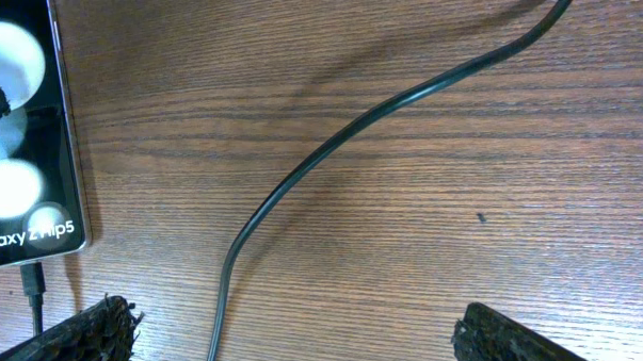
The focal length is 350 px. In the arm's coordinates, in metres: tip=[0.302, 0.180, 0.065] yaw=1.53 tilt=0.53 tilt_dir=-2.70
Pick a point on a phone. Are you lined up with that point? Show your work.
Phone: pixel (22, 207)
Going straight down, the gripper lands at: (339, 267)
Gap right in the picture ≈ -0.187 m
Gap up in the picture ≈ 0.027 m
Picture right, in the arm's axes = (cos(yaw), sin(yaw)) = (cos(1.53), sin(1.53)) = (0.041, 0.999)
Picture up, in the arm's axes = (-sin(yaw), cos(yaw)) = (-0.999, 0.041)
Move = gap right × picture right + gap up × picture up = -0.187 × (0.041, 0.999) + 0.027 × (-0.999, 0.041) = (-0.035, -0.186) m
New position = tip + move = (0.302, 0.180) + (-0.035, -0.186) = (0.267, -0.006) m
Distance to move = √((-0.035)² + (-0.186)²) = 0.189 m
Lined up (within 0.02 m)? 0.189 ≥ 0.02, so no
